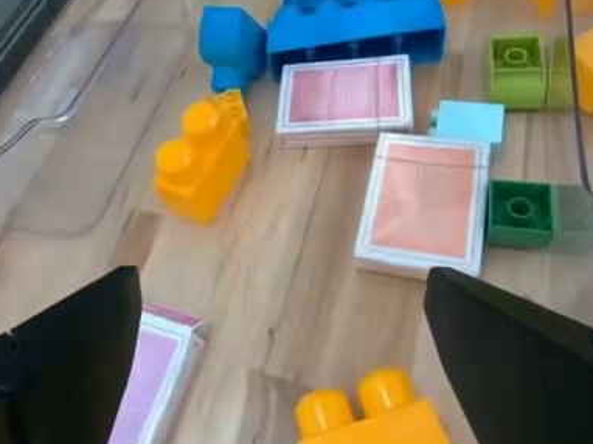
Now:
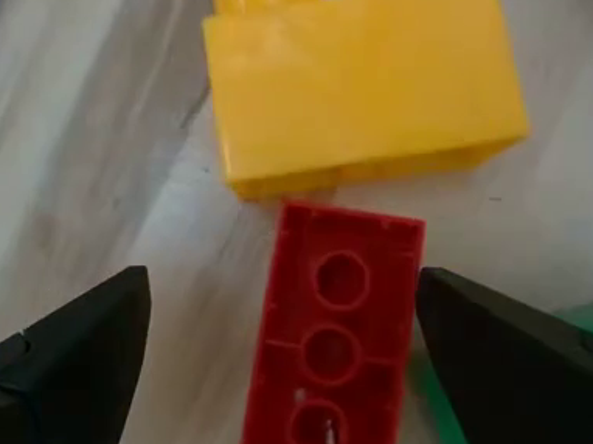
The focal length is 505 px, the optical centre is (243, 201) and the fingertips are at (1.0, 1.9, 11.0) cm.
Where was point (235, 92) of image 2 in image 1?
out of view
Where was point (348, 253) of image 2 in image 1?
out of view
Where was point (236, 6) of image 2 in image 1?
[309, 432]
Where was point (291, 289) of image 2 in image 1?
out of view
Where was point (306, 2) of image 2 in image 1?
[342, 428]
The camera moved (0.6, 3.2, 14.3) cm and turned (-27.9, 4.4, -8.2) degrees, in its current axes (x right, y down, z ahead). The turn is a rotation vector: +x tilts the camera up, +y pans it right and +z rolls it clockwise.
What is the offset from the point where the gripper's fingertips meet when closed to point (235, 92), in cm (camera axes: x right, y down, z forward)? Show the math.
Match in image 1: out of view, so can't triangulate
Depth ~ 10.7 cm
Right of the camera = (x - centre x) * depth / focal length = (235 - 243) * 10.7 / 505 = -0.2 cm
Down from the camera = (y - centre y) * depth / focal length = (92 - 201) * 10.7 / 505 = -2.3 cm
From the fingertips = (right, down, depth) - fingertips = (-0.2, -2.3, 10.7) - (1.0, 1.9, 11.0) = (-1.2, -4.2, -0.3) cm
If I closed now, would that point be between the fingertips? no
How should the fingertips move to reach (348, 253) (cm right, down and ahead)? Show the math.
Match in image 1: out of view, so can't triangulate
Depth ~ 10.8 cm
Right of the camera = (x - centre x) * depth / focal length = (348 - 243) * 10.8 / 505 = 2.2 cm
Down from the camera = (y - centre y) * depth / focal length = (253 - 201) * 10.8 / 505 = 1.1 cm
From the fingertips = (right, down, depth) - fingertips = (2.2, 1.1, 10.8) - (1.0, 1.9, 11.0) = (1.2, -0.8, -0.2) cm
If I closed now, would that point be between the fingertips? yes
